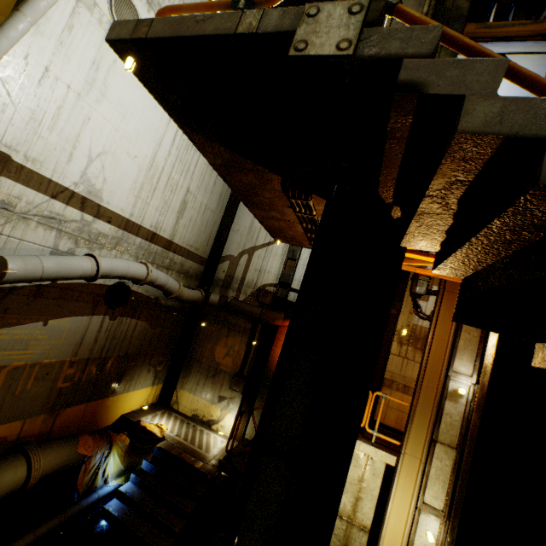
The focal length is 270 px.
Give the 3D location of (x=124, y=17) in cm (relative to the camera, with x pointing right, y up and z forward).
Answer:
(-341, 586, 626)

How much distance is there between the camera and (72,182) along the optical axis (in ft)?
20.2

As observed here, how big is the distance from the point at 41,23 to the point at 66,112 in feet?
4.63

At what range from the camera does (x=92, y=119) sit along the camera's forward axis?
6.24 metres

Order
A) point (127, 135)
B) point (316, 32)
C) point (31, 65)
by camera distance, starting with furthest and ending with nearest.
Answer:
point (127, 135)
point (31, 65)
point (316, 32)

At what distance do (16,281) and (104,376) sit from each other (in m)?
4.85

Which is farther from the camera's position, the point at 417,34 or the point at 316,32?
the point at 316,32

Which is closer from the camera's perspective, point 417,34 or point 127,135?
point 417,34

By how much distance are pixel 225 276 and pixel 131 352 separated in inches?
177

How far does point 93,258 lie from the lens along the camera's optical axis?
5.95m

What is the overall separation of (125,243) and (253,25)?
7178 mm

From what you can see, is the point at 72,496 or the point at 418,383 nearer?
the point at 418,383

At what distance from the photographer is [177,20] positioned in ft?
7.75

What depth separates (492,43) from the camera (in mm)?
4656

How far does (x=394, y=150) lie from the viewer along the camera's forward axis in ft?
6.93

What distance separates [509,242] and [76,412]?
33.6 ft

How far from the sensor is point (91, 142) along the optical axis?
20.8 feet

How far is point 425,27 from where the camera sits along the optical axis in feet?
5.48

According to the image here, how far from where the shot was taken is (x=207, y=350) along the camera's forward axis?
11.2 m

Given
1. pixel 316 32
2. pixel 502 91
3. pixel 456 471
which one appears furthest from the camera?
pixel 456 471

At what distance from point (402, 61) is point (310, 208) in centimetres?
313

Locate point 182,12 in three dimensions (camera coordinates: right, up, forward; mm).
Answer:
(-860, 2489, 2607)

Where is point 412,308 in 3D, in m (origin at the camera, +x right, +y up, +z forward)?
(4.81, -1.22, 9.41)
